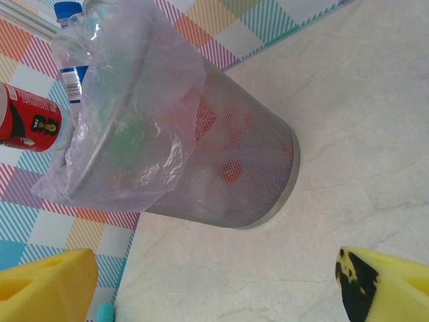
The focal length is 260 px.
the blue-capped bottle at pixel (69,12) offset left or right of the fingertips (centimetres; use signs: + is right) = -16.8
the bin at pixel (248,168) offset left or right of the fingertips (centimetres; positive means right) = +4.5
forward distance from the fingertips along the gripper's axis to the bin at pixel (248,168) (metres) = 0.236
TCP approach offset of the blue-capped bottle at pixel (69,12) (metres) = 0.281
